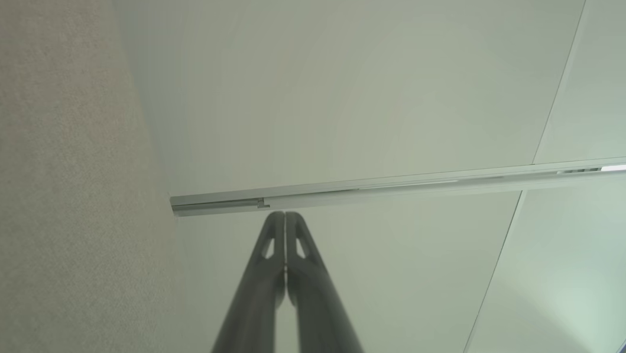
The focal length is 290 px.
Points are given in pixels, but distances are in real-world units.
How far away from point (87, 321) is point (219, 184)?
0.529 meters

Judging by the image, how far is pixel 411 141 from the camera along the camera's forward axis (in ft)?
2.297

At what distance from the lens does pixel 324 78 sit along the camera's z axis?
2.028ft

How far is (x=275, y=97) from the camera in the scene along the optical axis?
63.0cm

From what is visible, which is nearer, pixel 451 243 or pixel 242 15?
pixel 242 15

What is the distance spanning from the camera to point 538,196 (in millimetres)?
825

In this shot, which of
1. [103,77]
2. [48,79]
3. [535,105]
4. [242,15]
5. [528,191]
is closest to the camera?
[48,79]

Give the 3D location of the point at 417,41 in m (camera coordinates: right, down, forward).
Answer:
(0.205, -0.266, 0.594)

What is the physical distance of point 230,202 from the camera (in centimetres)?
74.2

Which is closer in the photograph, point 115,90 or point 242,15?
point 115,90

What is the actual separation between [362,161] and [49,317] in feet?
2.067

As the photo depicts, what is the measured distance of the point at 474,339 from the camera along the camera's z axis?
3.679 ft

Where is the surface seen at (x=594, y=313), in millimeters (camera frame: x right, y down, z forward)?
(1064, 518, 1133)

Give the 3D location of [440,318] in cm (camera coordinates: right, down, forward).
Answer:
(43.9, 49.1, 103.9)

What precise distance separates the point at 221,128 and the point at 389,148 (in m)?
0.392

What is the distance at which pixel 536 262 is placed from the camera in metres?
0.954

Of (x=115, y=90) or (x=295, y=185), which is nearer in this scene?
(x=115, y=90)

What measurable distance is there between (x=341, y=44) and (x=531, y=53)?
0.393 metres

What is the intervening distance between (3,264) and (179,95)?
1.743ft

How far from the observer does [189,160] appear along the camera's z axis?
68.3 cm

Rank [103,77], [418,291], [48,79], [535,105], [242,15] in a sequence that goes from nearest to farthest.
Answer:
1. [48,79]
2. [103,77]
3. [242,15]
4. [535,105]
5. [418,291]

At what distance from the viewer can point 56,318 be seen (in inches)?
6.93

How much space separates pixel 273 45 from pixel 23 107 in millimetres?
480
